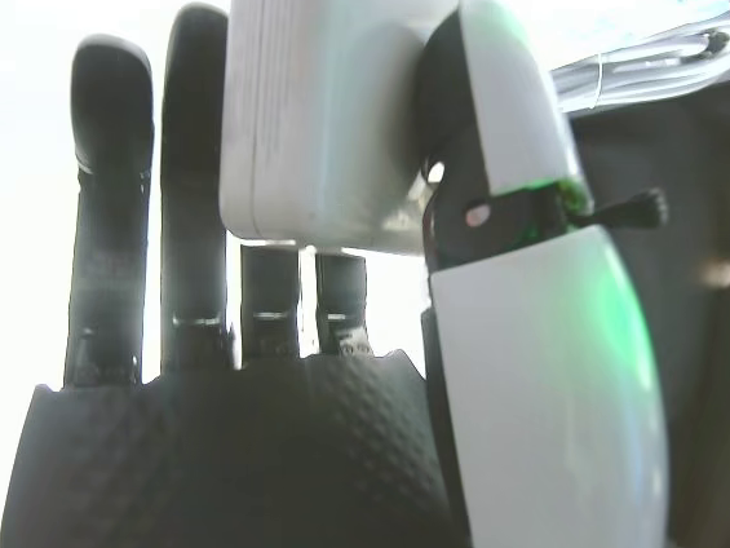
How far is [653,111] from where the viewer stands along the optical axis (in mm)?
624

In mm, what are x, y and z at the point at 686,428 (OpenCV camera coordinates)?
(503, 240, 621)

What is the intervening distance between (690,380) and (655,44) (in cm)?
57.5

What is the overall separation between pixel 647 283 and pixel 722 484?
0.323 meters

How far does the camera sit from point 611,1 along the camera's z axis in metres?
0.194

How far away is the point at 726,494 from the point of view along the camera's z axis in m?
0.584

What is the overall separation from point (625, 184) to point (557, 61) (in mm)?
503

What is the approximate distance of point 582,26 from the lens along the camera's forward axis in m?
0.210

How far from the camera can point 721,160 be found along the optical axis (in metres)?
0.593

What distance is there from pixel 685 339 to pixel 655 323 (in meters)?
0.049

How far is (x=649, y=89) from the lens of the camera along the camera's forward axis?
0.996 ft

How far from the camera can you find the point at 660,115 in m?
0.620

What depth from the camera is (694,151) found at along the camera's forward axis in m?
0.606

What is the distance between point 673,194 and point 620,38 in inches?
20.95

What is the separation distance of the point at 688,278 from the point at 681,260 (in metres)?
0.029

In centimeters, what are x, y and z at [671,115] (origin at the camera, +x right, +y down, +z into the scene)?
(45.2, -23.4, 61.3)

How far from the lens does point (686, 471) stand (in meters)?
0.610

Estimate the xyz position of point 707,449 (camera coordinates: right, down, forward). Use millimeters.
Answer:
(528, 268, 607)
